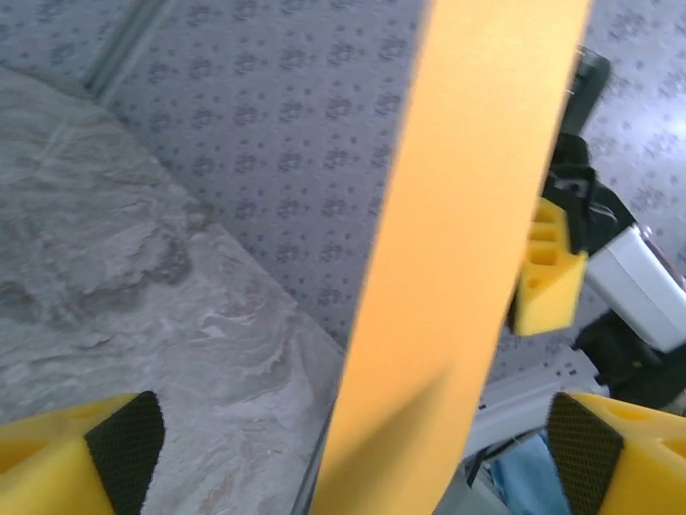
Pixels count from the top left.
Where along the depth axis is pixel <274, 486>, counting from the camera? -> 46.5 cm
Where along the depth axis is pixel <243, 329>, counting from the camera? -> 61.1 cm
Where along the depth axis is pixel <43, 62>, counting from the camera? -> 67.6 cm
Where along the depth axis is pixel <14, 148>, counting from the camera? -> 52.1 cm
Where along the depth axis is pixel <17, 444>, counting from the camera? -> 6.9 cm
